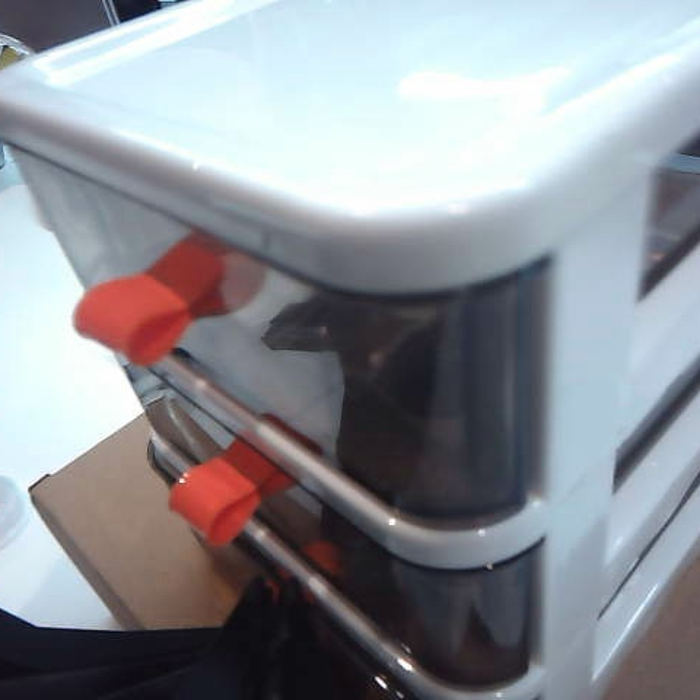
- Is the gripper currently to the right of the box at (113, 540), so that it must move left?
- Yes
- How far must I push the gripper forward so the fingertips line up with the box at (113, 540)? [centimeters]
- 10.3 centimeters
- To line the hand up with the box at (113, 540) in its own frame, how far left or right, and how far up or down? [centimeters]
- Left: 7.4 centimeters, down: 10.1 centimeters
